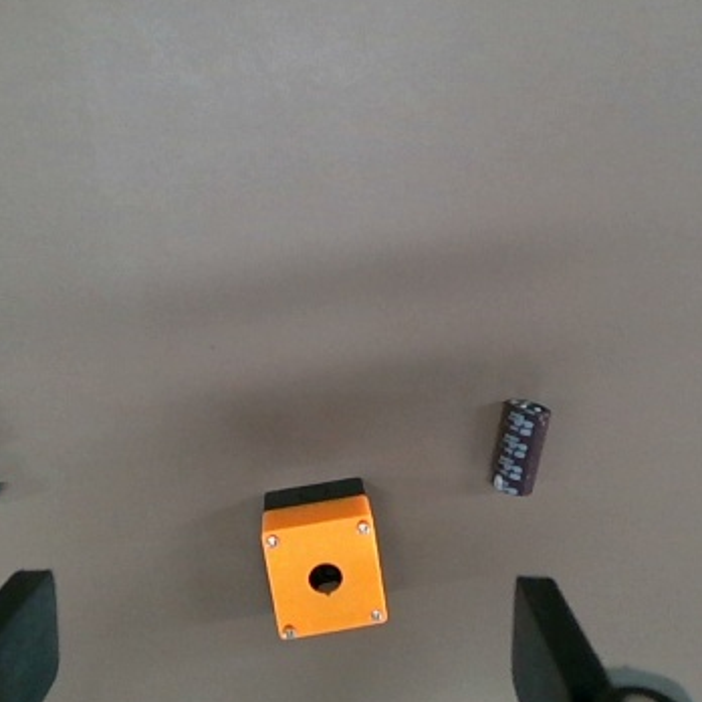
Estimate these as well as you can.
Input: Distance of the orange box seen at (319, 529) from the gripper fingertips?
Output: around 13.5in
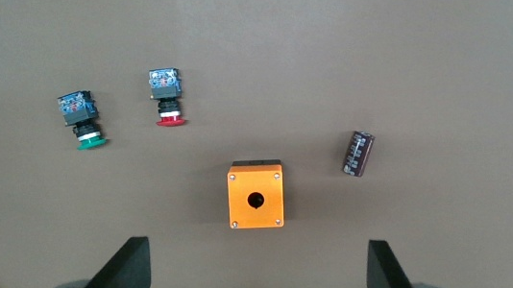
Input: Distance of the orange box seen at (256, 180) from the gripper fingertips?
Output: around 12.9in
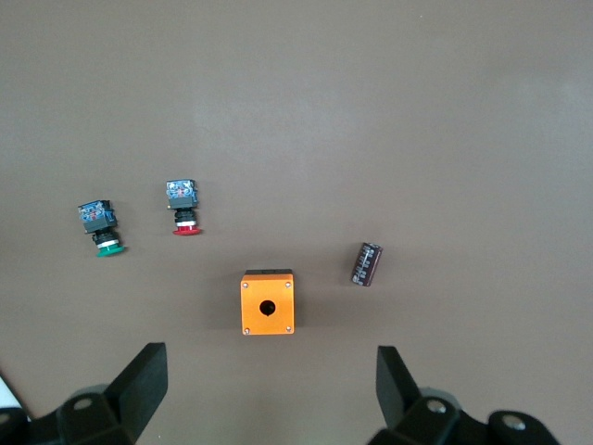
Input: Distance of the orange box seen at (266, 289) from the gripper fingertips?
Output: around 13.0in
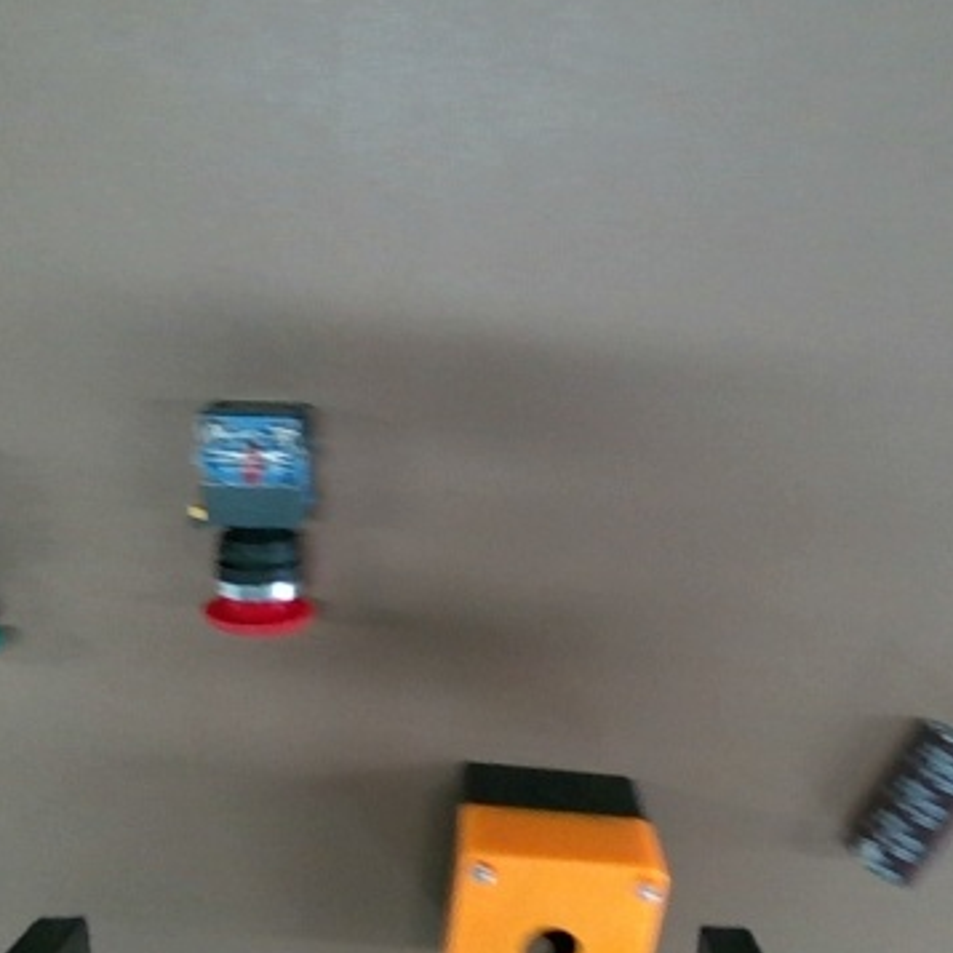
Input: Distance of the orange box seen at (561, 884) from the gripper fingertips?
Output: around 8.2in
